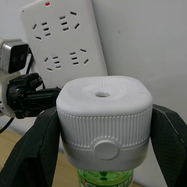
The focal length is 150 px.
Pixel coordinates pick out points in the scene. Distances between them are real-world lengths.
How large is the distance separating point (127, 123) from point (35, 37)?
183 millimetres

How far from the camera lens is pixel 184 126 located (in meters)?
0.068

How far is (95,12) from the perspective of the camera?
198mm

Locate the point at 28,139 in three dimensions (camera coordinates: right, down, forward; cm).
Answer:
(-2.8, 2.0, 6.4)

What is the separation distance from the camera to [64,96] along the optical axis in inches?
3.43

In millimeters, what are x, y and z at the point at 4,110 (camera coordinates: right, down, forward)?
(-123, 24, 206)

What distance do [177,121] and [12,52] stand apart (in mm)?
197

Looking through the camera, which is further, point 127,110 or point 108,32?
point 108,32

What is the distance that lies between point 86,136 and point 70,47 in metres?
0.153

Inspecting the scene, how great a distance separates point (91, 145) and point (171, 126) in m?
0.039

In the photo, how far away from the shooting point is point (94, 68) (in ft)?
0.692

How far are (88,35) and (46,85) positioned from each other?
10.0cm

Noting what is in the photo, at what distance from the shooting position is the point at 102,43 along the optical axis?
0.215 m

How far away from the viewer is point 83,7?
0.569ft

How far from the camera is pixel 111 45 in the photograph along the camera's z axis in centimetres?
21.1

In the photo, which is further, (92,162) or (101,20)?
(101,20)

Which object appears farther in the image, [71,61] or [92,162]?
[71,61]

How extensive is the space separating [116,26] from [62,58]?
0.277 feet

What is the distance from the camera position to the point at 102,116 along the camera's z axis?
74mm

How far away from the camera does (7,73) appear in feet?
0.676

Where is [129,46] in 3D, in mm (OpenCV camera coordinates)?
(48, -62, 201)
